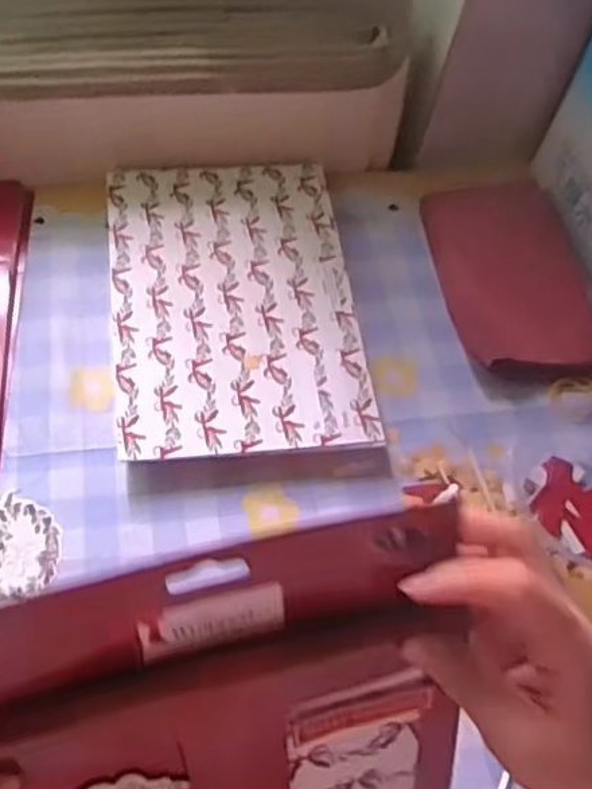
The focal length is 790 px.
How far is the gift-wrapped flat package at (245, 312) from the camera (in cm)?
59.2
